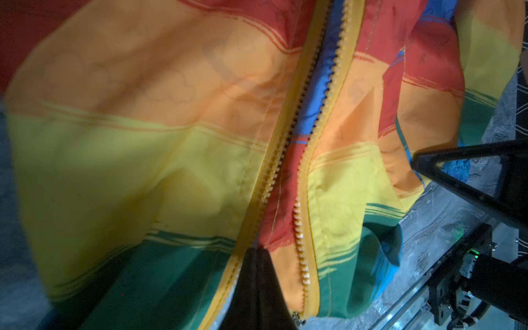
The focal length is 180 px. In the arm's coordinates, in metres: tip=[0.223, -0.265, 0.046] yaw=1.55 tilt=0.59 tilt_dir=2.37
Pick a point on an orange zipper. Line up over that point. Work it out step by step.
Orange zipper: pixel (288, 134)
Going straight down, the gripper lands at: (246, 247)
Offset right in the picture ≈ 0.018 m
Offset up in the picture ≈ 0.061 m
Picture right, in the arm's axes = (cos(yaw), sin(yaw)) = (cos(1.55), sin(1.55)) = (0.021, 1.000)
Picture up, in the arm's axes = (-sin(yaw), cos(yaw)) = (-1.000, 0.021)
Move = offset right × picture right + offset up × picture up = 0.018 × (0.021, 1.000) + 0.061 × (-1.000, 0.021) = (-0.061, 0.019) m
New position = tip + move = (0.223, -0.265) + (-0.061, 0.019) = (0.162, -0.246) m
Distance to move = √((-0.061)² + 0.019²) = 0.064 m
Already lined up (within 0.02 m)? 0.064 ≥ 0.02, so no
